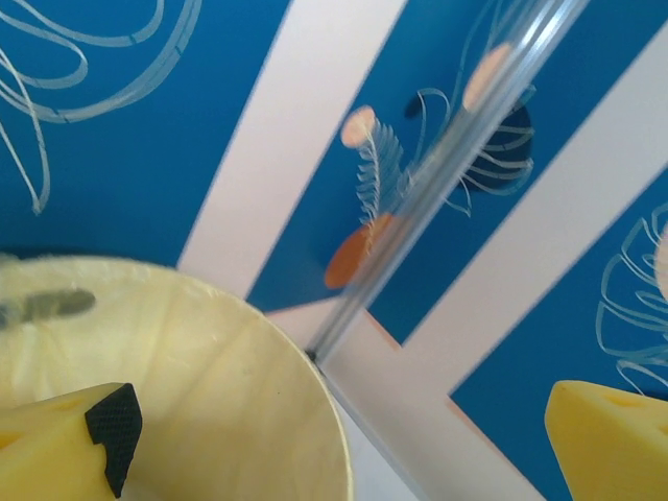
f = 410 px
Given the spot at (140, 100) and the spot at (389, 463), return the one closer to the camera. It looks like the spot at (140, 100) is nearer.
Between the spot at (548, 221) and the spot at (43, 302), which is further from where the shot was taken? That's the spot at (548, 221).
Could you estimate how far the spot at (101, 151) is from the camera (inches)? I'd estimate 11.5 inches.
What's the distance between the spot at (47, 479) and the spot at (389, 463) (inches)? Straight line: 27.6 inches.
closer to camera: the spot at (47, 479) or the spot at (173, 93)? The spot at (47, 479) is in front.
